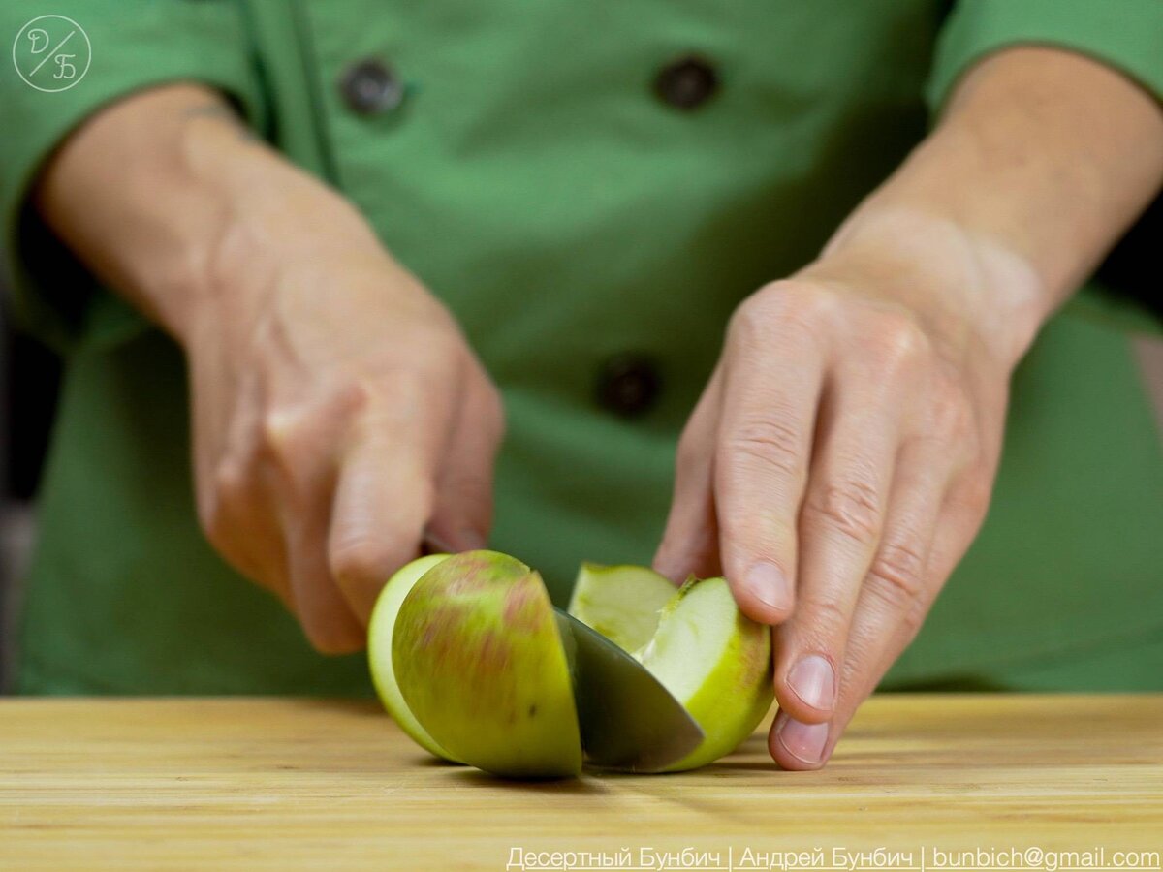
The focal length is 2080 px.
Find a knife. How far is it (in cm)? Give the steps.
Location: (622, 704)
Endpoints: (553, 608), (668, 765)
Span in the image = sqrt((668 - 553)^2 + (765 - 608)^2) = 195 px
Actual span ≈ 5.8 cm
Depth = focal length * actual span / span in the image = 2080 * 5.8 / 195 = 61.9 cm
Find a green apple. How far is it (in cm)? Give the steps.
Location: (487, 668)
Endpoints: (438, 563), (541, 777)
Span in the image = sqrt((541 - 438)^2 + (777 - 563)^2) = 237 px
Actual span ≈ 7.0 cm
Depth = focal length * actual span / span in the image = 2080 * 7.0 / 237 = 61.4 cm
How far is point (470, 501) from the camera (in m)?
0.825
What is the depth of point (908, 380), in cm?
70.9
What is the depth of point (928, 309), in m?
0.743
